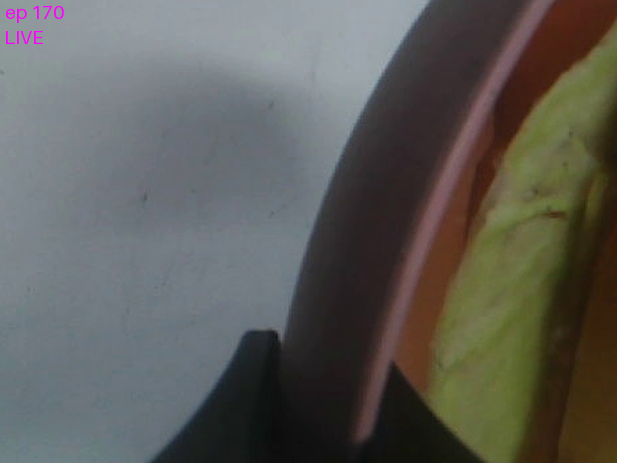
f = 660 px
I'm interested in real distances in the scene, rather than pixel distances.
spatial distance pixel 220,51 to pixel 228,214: 3.1 in
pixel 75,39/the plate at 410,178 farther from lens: pixel 75,39
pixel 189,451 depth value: 3.1 in
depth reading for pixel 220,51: 11.7 in
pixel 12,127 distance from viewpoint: 9.5 in
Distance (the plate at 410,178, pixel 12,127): 8.0 in
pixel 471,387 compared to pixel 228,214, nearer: pixel 471,387
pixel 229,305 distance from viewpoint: 13.5 in
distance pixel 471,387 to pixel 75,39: 7.8 in
